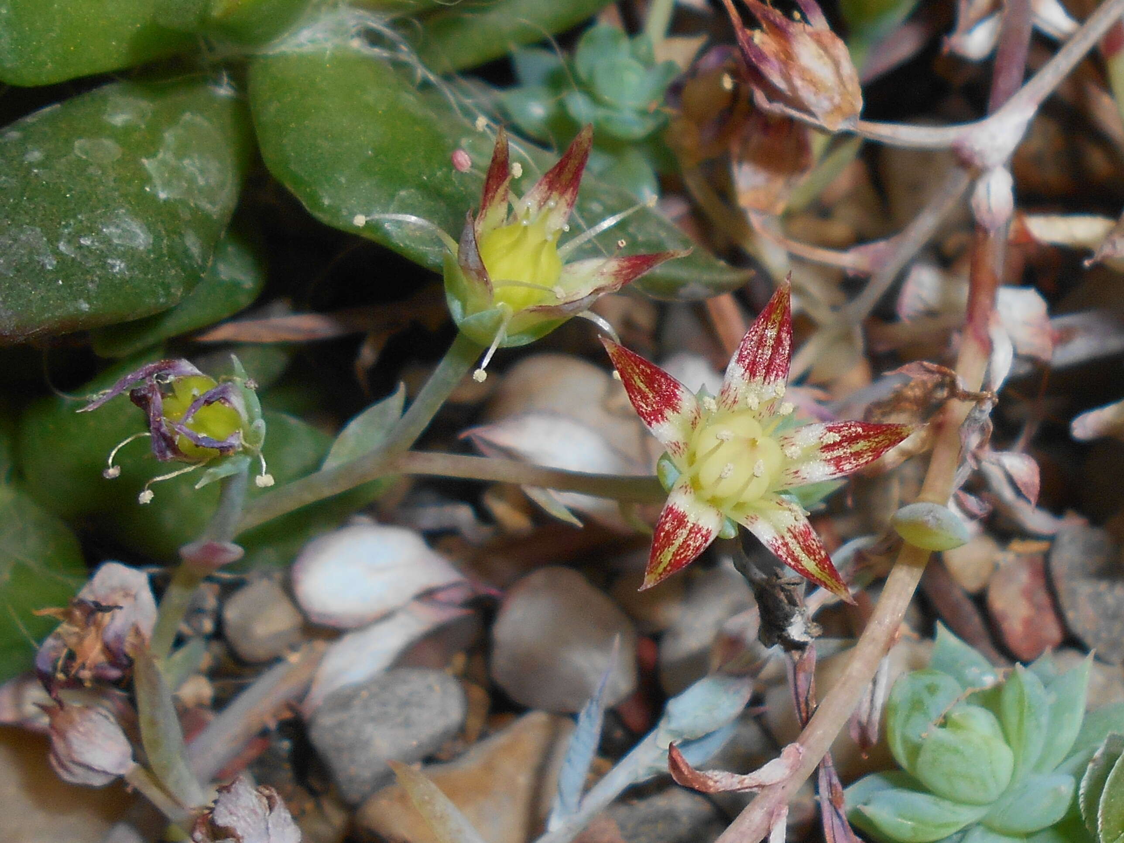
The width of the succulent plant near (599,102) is 1.0 centimeters.
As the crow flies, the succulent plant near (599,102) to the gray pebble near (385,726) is 3.7 centimeters.
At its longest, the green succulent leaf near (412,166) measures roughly 2.5 centimeters.
